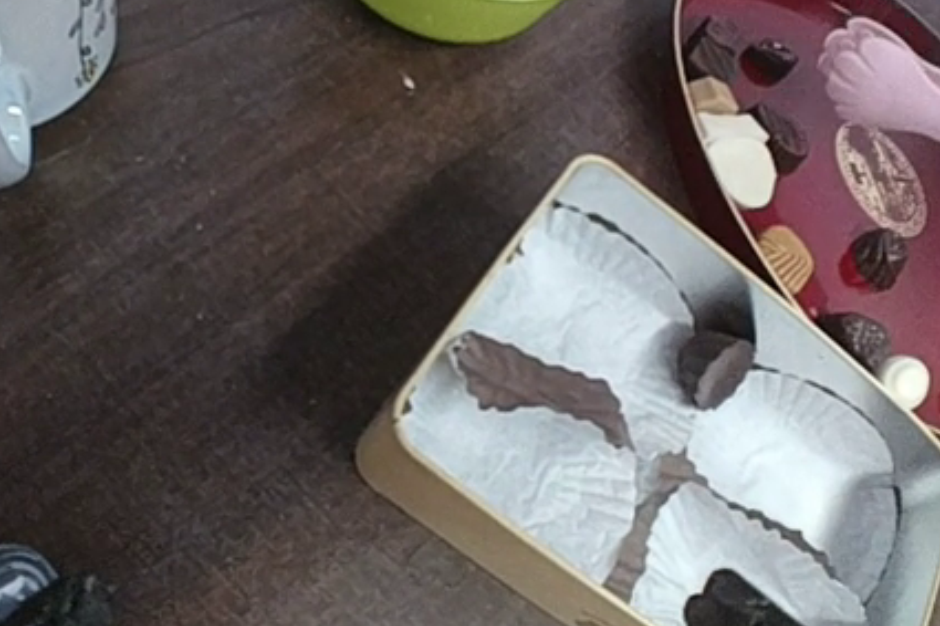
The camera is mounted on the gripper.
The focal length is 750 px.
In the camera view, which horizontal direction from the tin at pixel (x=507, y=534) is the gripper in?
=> left
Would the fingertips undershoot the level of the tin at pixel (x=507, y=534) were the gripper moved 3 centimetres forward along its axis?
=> Yes
